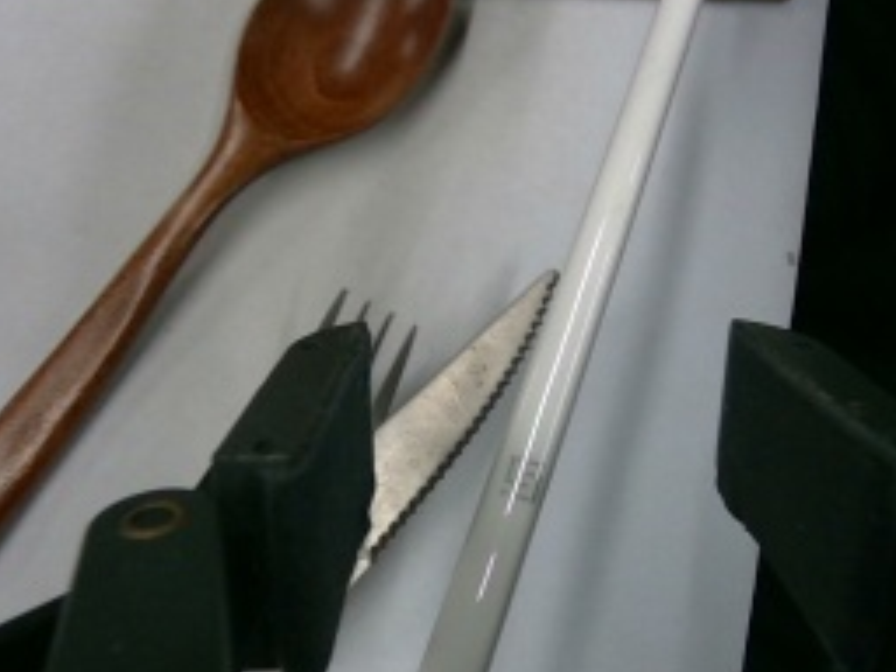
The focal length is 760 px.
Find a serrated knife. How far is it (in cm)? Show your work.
Position in the image: (453, 414)
Endpoints: (415, 401), (465, 439)
Apparent size = sqrt((465 - 415)^2 + (439 - 401)^2) = 63 px
Actual size: about 1.3 cm
Distance from the camera = focal length * actual size / apparent size = 760 * 1.3 / 63 = 15.7 cm
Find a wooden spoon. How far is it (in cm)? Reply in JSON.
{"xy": [271, 117], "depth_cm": 16.9}
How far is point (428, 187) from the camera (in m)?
0.18
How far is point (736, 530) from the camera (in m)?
0.17
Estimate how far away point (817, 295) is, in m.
0.23
